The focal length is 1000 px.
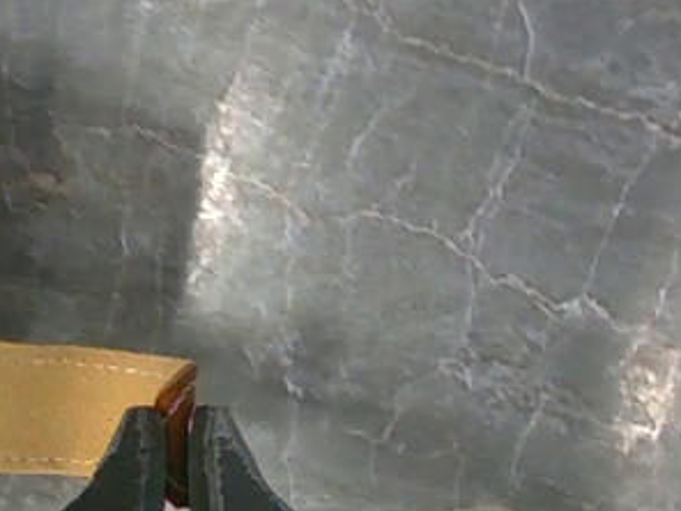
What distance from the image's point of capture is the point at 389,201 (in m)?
0.177

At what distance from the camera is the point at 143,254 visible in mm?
186

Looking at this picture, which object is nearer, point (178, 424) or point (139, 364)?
point (178, 424)

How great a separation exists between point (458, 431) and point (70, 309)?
3.02 inches

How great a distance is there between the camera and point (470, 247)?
175 mm

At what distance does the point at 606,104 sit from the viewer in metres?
0.170

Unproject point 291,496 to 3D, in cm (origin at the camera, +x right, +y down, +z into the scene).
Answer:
(-0.9, 4.4, 18.2)

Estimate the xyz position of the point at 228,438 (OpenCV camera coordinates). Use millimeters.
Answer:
(-14, 23, 124)

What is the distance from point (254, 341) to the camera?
182mm

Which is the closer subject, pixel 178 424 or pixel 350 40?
pixel 178 424

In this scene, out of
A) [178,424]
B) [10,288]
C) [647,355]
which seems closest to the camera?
[178,424]

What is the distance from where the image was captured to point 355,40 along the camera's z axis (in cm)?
17.7

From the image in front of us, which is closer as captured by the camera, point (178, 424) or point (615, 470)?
point (178, 424)

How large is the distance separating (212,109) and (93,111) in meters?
0.024

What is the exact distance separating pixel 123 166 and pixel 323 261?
0.139 feet

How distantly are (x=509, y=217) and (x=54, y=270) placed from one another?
86mm

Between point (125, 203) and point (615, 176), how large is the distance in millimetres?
86

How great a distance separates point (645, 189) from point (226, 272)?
0.236 feet

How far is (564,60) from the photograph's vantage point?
171 millimetres

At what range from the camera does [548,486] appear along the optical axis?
173mm

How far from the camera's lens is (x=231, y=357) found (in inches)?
7.20

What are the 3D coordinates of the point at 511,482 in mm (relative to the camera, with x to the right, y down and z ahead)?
(29, 39, 174)

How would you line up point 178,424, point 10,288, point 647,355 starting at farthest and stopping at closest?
1. point 10,288
2. point 647,355
3. point 178,424
